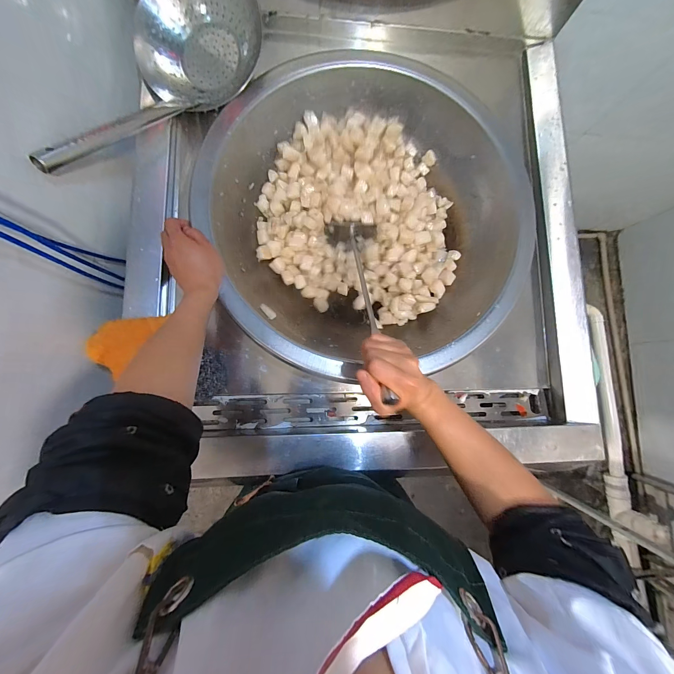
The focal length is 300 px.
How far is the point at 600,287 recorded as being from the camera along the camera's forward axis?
61.87 inches

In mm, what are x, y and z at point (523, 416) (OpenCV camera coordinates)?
(343, 146, 551)

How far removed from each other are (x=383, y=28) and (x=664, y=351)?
5.823 feet

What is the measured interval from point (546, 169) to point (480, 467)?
589mm

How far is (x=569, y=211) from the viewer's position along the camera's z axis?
56.6 cm

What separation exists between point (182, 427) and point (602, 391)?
67.41 inches

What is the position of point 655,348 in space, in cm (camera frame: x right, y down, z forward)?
(151.2, 5.5, 142.2)

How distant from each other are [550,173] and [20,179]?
0.84 meters

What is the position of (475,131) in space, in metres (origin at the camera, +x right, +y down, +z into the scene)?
(0.260, -0.384, 0.562)

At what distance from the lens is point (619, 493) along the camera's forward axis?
4.186ft

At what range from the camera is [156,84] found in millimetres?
524

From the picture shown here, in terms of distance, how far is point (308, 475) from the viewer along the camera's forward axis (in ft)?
1.29

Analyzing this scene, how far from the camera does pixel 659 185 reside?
1.39 metres

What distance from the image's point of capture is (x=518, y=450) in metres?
0.49

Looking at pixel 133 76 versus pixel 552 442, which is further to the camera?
pixel 133 76

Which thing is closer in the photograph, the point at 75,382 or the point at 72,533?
the point at 72,533

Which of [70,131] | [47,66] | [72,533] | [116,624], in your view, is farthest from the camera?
[70,131]

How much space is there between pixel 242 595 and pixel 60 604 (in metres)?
0.09

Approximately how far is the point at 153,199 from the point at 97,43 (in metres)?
0.25

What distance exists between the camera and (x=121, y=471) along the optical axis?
218 mm

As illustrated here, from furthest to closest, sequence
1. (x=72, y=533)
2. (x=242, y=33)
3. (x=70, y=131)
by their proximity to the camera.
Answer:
(x=242, y=33), (x=70, y=131), (x=72, y=533)

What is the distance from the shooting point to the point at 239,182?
1.792ft

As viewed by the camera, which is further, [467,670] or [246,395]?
[246,395]
